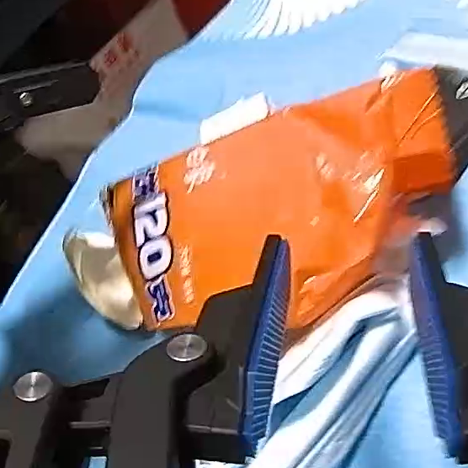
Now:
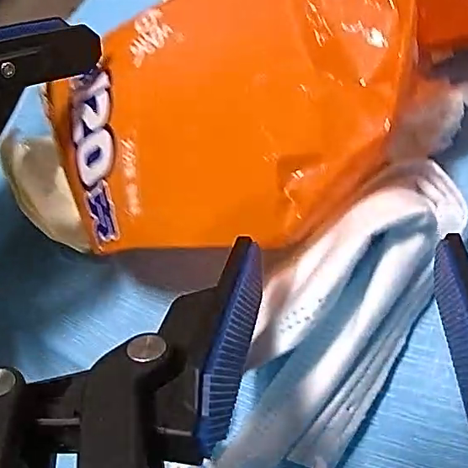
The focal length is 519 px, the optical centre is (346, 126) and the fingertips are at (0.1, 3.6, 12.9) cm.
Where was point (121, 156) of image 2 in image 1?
[178, 258]
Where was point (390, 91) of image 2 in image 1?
[377, 225]
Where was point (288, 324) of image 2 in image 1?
[298, 374]
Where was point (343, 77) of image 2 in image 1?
[343, 212]
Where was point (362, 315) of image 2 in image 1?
[349, 375]
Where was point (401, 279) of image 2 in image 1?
[377, 352]
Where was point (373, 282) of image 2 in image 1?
[358, 352]
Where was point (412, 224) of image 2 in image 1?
[386, 314]
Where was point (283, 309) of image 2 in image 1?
[295, 366]
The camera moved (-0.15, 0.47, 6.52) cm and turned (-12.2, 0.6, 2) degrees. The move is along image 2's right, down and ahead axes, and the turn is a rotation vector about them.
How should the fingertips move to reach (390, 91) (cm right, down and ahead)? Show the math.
In image 1: (377, 225)
Lens distortion: too large to triangulate
Depth by eye ~ 14.1 cm
Right of the camera = (x - centre x) * depth / focal length = (390 - 346) * 14.1 / 519 = 1.2 cm
Down from the camera = (y - centre y) * depth / focal length = (91 - 126) * 14.1 / 519 = -1.0 cm
From the fingertips = (right, down, depth) - fingertips = (1.2, -1.0, 14.1) - (0.1, 3.6, 12.9) = (1.1, -4.6, 1.2) cm
If I closed now, would that point be between the fingertips? no
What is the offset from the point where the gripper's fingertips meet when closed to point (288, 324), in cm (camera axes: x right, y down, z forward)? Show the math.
In image 1: (298, 374)
Lens distortion: too large to triangulate
Depth by eye ~ 11.8 cm
Right of the camera ~ -1.4 cm
Down from the camera ~ 4.8 cm
From the fingertips = (right, down, depth) - fingertips = (-1.4, 4.8, 11.8) - (0.1, 3.6, 12.9) = (-1.5, 1.2, -1.1) cm
If I closed now, would that point be between the fingertips? yes
